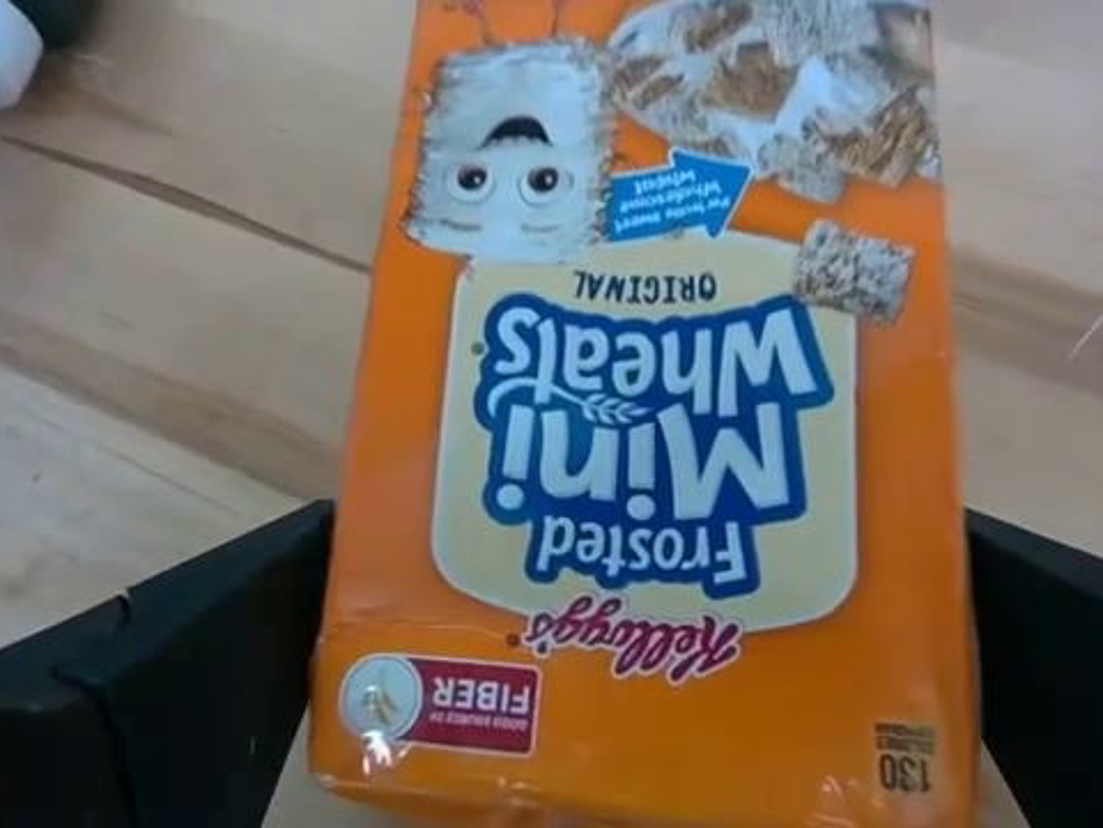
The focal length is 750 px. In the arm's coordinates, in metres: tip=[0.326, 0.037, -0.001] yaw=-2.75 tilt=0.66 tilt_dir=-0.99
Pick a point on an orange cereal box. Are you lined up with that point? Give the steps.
Orange cereal box: at (646, 633)
Going straight down, the gripper lands at: (646, 540)
Gap right in the image ~ 0.001 m
Gap up in the image ~ -0.013 m
Image right, in the arm's axes = (cos(yaw), sin(yaw)) = (cos(-2.75), sin(-2.75)) = (-0.924, -0.382)
Image up, in the arm's axes = (-sin(yaw), cos(yaw)) = (0.382, -0.924)
Move = gap right * image right + gap up * image up = 0.001 * (-0.924, -0.382) + (-0.013) * (0.382, -0.924) = (-0.006, 0.012) m
New position = tip + move = (0.326, 0.037) + (-0.006, 0.012) = (0.320, 0.049) m
Distance to move = sqrt((-0.006)**2 + 0.012**2) = 0.013 m
Lined up (within 0.02 m)? 0.013 < 0.02, so yes
